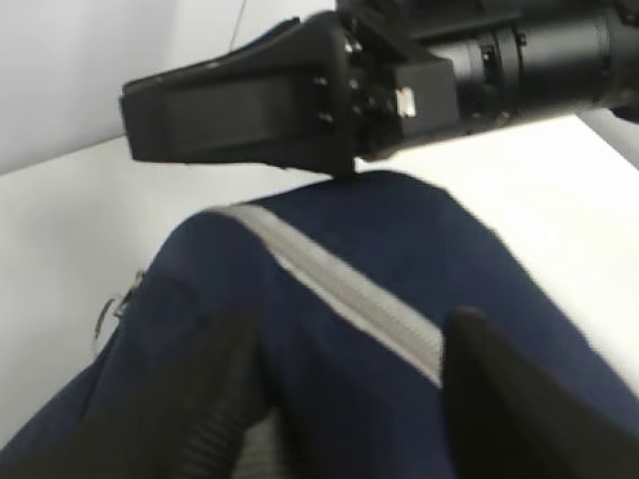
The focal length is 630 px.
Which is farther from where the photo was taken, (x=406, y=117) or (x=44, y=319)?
(x=44, y=319)

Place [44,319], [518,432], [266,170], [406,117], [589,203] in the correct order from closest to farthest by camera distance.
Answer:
[518,432] → [406,117] → [44,319] → [266,170] → [589,203]

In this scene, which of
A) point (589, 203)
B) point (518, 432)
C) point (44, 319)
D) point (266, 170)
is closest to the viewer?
point (518, 432)

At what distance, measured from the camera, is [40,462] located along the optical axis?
0.221ft

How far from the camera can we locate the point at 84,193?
42.6 centimetres

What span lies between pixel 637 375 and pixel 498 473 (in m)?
0.487

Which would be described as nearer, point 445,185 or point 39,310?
point 39,310

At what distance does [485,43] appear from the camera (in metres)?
0.181

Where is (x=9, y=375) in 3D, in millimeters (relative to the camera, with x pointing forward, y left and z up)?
(341, 160, -70)

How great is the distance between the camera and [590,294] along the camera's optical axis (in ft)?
1.764

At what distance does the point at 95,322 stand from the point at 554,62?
0.953ft

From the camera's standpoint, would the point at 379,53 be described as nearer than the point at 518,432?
No

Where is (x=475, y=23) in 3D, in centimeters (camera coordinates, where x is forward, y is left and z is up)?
(17.8, -4.5, 6.2)

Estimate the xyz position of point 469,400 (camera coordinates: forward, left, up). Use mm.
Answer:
(88, -21, -22)

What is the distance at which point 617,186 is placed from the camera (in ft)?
2.176

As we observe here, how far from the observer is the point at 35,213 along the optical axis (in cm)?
40.4

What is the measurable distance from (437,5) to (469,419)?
12.9cm

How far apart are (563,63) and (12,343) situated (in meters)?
0.308

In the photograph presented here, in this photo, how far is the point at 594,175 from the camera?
0.661 meters

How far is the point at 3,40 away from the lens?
0.327m

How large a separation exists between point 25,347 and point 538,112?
11.49 inches

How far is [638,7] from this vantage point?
0.197 meters

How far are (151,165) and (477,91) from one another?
1.059 ft
